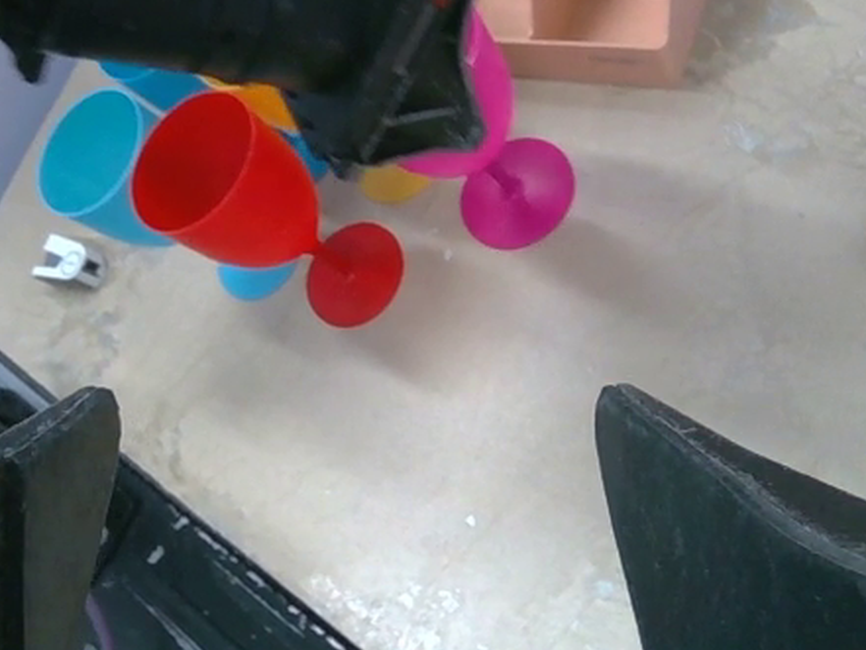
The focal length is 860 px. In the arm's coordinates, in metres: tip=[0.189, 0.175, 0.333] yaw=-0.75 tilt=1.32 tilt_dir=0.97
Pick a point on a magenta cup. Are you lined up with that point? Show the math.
Magenta cup: pixel (503, 87)
Where the gripper would land if lowered vertically: (713, 561)
Gap right in the picture ≈ -0.043 m
Gap up in the picture ≈ 0.213 m
Picture right, in the arm's axes = (cos(yaw), sin(yaw)) = (cos(-0.75), sin(-0.75)) = (0.732, -0.682)
Picture up, in the arm's axes = (-sin(yaw), cos(yaw)) = (0.682, 0.732)
Move = gap right × picture right + gap up × picture up = -0.043 × (0.732, -0.682) + 0.213 × (0.682, 0.732) = (0.114, 0.185) m
New position = tip + move = (0.189, 0.175) + (0.114, 0.185) = (0.303, 0.360) m
Distance to move = √(0.114² + 0.185²) = 0.217 m
Lined up (within 0.02 m)? 0.217 ≥ 0.02, so no
